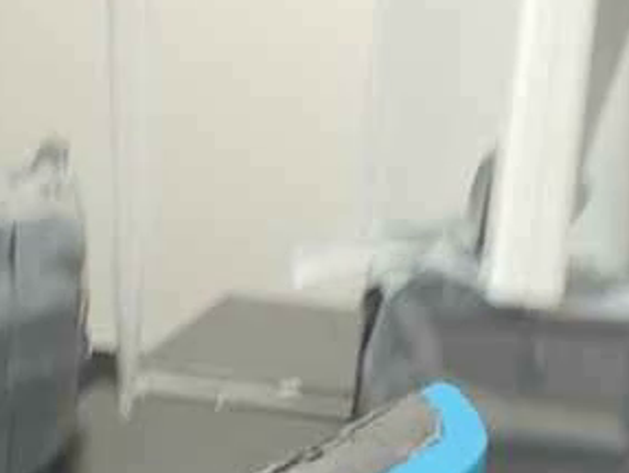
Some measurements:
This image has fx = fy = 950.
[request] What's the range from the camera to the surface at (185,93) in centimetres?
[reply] Close to 113.2 centimetres.
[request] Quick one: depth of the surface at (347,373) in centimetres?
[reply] I'd say 58.0 centimetres.
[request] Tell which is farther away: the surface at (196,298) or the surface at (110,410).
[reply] That would be the surface at (196,298).
